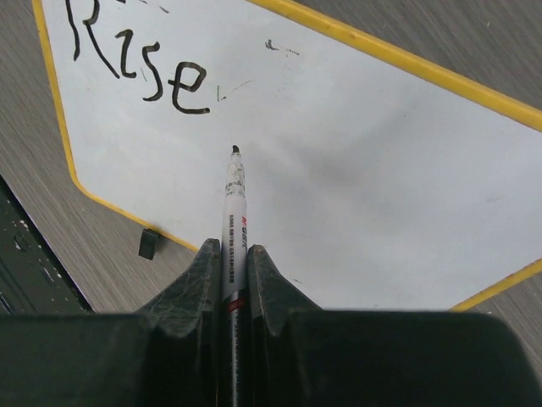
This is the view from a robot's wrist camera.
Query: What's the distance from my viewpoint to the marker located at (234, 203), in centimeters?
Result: Maybe 15.0 cm.
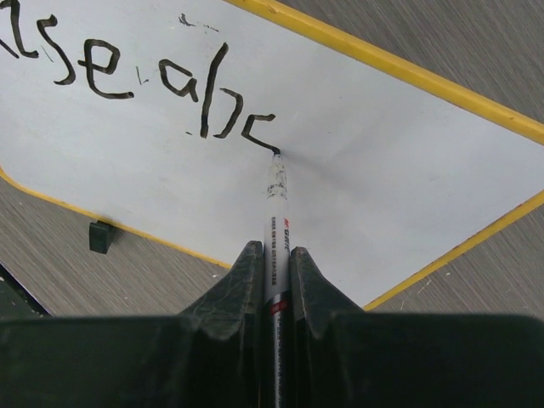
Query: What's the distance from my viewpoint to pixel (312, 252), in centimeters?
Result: Maybe 24.5 cm.
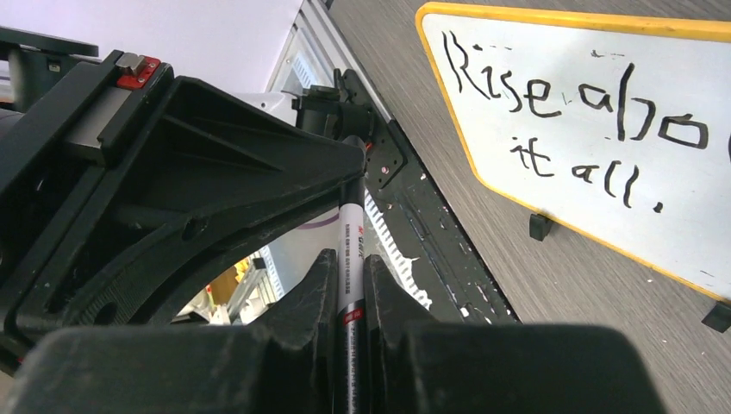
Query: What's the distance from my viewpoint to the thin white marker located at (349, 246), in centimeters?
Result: Maybe 13.9 cm.
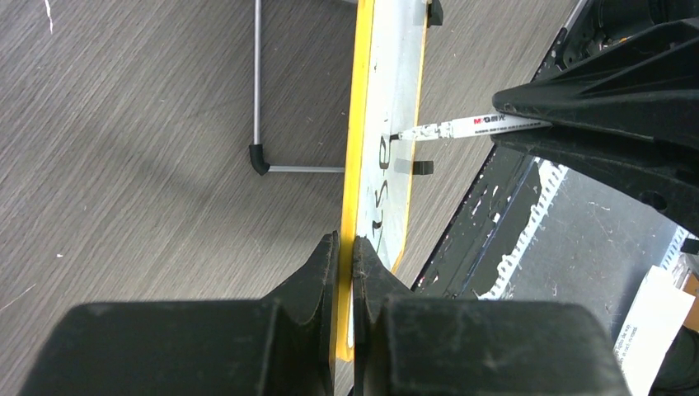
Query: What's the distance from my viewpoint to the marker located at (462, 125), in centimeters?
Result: Maybe 18.3 cm.
